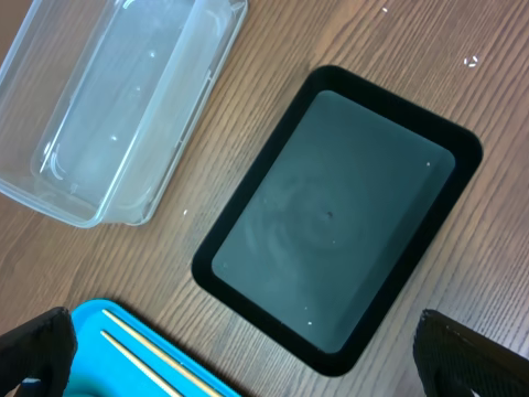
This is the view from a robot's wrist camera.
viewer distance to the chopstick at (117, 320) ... 415 mm
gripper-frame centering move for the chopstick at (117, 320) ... 148 mm to the left; 232 mm down
